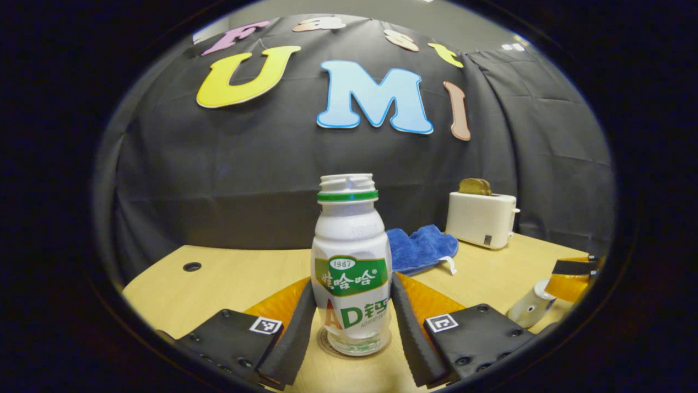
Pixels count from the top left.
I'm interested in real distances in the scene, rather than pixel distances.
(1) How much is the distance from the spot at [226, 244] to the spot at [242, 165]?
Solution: About 26.1 cm.
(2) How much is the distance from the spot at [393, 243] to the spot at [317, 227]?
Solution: About 32.8 cm.
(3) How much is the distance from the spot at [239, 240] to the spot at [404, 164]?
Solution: About 55.1 cm.
